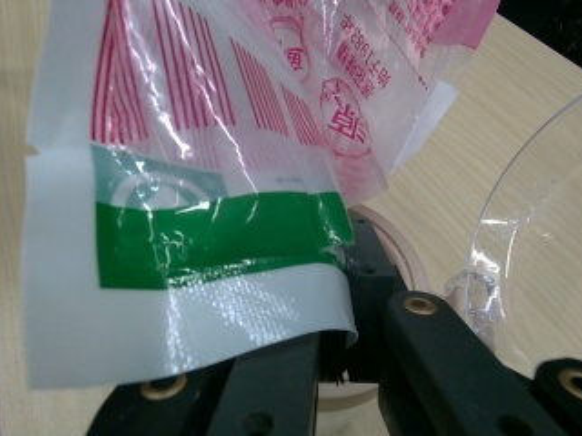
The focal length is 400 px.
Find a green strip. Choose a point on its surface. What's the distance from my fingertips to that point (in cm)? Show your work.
Where the fingertips would meet: pixel (326, 248), depth ≈ 11.2 cm
Green strip: pixel (222, 238), depth ≈ 7.2 cm
Ahead = object depth - fingertip depth = 7.2 - 11.2 = -4.0 cm
Right of the fingertips ≈ -2.2 cm
Down from the fingertips ≈ -0.5 cm
Distance = √(ahead² + right² + down²) = √((-4.0)² + (-2.2)² + (-0.5)²) = 4.6 cm
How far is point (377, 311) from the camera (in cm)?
8.1
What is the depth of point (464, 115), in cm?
36.7
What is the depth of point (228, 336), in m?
0.066
